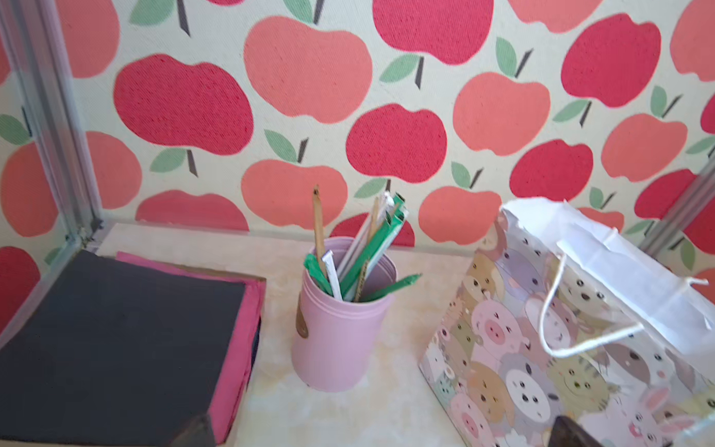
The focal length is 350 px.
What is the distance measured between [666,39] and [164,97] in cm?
82.5

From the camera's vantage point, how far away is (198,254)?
0.577 meters

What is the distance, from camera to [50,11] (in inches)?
17.88

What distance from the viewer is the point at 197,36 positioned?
1.616 ft

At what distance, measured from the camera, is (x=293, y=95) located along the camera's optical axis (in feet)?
1.807

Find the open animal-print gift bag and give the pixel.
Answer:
[561,360]

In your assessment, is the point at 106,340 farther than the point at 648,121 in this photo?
No

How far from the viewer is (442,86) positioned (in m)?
0.572

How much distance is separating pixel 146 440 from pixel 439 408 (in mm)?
332

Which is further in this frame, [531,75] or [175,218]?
[175,218]

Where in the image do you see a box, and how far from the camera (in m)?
(106,340), 0.389 m

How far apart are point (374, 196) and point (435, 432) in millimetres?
388

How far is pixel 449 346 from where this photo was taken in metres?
0.427

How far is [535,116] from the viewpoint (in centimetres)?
62.2

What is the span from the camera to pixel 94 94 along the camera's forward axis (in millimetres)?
516

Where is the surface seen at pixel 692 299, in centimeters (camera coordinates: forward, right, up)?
(29.7, 30.9, -6.5)

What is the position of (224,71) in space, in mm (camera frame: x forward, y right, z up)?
(520, -189, 204)

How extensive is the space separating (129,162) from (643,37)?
870 mm
